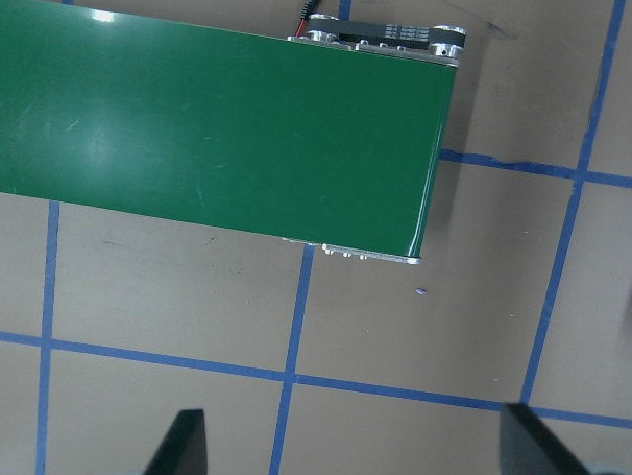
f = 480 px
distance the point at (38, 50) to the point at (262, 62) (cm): 17.1
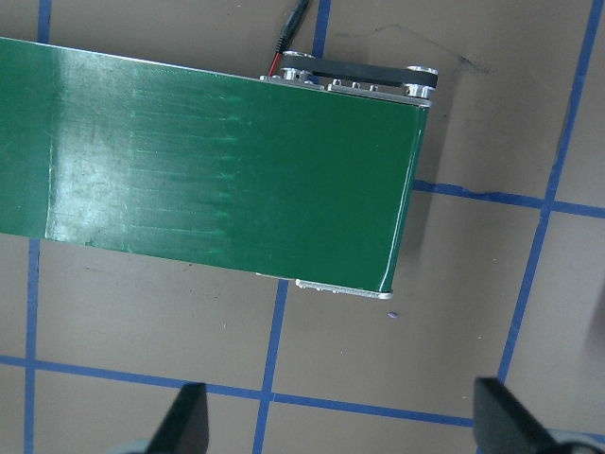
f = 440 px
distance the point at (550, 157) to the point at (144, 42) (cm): 38.6
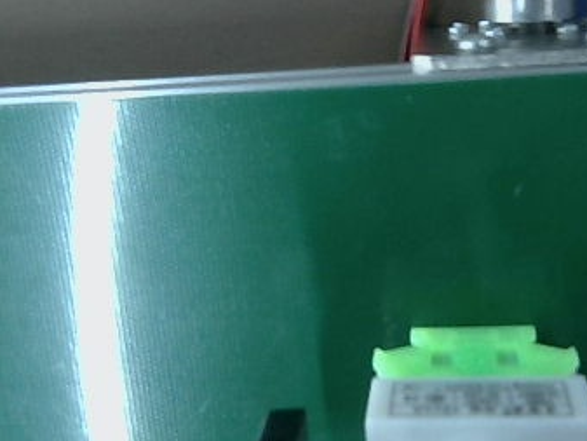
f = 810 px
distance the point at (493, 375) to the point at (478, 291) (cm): 1.8
